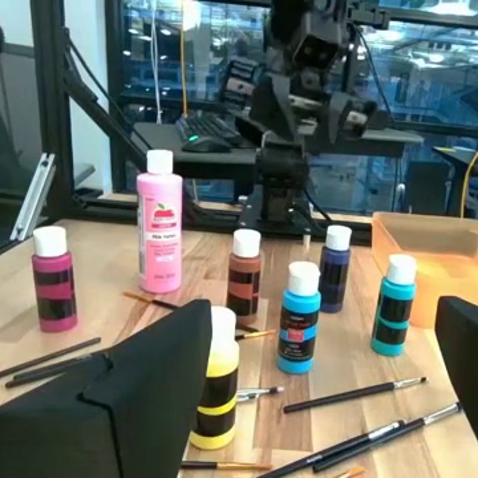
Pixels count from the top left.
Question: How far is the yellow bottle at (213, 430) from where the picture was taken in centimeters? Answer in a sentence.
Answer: By my estimate, the yellow bottle at (213, 430) is 30 centimeters from the camera.

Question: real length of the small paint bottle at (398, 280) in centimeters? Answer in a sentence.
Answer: Taking its longest dimension, the small paint bottle at (398, 280) measures about 10 centimeters.

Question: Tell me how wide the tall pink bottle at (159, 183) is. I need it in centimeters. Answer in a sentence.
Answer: A gripper closing on the tall pink bottle at (159, 183) needs an opening of about 5 centimeters.

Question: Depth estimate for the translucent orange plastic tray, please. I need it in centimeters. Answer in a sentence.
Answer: The translucent orange plastic tray has a depth from the camera of 69 centimeters.

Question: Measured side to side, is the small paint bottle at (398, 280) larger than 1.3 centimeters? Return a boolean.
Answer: True

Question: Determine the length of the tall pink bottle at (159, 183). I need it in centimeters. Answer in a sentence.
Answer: In real life, the tall pink bottle at (159, 183) is about 16 centimeters long.

